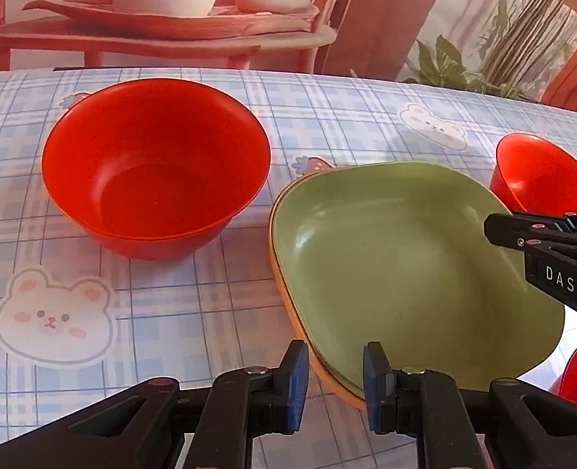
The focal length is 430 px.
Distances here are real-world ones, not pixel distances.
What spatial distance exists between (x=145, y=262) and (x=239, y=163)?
72 mm

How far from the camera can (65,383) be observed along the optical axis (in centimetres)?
17.3

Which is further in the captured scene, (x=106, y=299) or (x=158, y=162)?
(x=158, y=162)

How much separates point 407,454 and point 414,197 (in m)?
0.141

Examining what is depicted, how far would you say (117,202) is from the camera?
0.767ft

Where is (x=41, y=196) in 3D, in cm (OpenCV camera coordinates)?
(-14.9, -2.3, 22.9)

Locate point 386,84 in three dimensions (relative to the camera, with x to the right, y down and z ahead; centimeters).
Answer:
(9.1, -14.5, 39.1)

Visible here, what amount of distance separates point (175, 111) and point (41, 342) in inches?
5.72

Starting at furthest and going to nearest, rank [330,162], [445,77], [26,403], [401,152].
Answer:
[445,77], [401,152], [330,162], [26,403]

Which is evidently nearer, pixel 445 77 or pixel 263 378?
pixel 263 378

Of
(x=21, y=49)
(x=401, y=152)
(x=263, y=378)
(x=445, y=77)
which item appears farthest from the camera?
(x=445, y=77)

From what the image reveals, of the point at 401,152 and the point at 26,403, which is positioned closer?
the point at 26,403

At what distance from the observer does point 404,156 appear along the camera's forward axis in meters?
0.320

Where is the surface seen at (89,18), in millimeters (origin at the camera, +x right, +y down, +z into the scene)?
(-228, -239, 402)

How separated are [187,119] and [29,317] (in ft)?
0.458

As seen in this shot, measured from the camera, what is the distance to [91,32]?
0.417 m

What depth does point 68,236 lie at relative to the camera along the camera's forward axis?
0.218 m

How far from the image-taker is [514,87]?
61.7 centimetres

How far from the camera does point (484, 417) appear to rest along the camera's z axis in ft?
0.272

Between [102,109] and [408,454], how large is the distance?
0.244 m

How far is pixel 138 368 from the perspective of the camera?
187 mm

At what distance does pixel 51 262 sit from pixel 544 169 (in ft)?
1.169

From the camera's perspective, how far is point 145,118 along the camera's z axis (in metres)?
0.237
